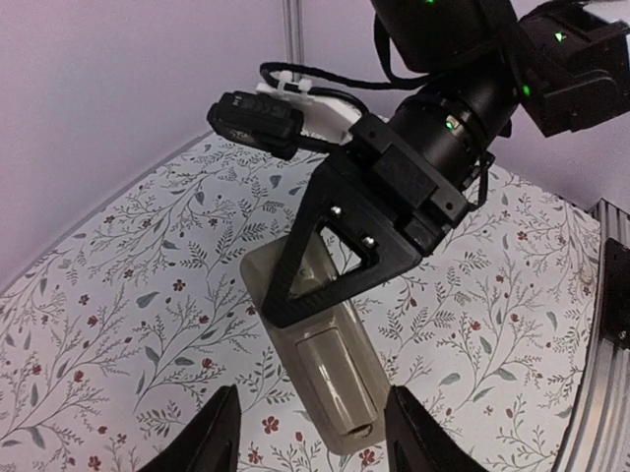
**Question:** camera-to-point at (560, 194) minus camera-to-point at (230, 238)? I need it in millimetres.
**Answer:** 99 millimetres

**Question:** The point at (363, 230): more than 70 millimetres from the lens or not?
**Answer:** yes

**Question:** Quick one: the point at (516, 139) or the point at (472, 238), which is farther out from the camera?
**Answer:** the point at (516, 139)

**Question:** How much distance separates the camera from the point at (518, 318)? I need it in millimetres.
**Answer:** 344 millimetres

